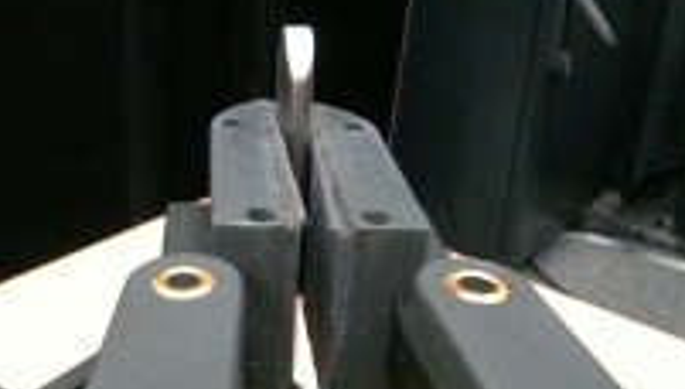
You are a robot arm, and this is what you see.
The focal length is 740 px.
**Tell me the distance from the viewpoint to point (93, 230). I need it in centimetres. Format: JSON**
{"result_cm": 142.2}

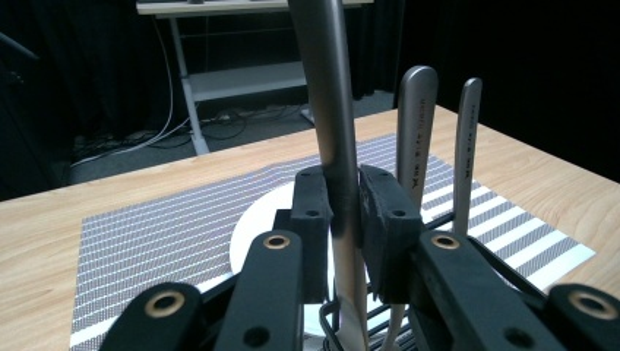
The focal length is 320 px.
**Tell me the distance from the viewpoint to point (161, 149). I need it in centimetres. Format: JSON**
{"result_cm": 173.2}

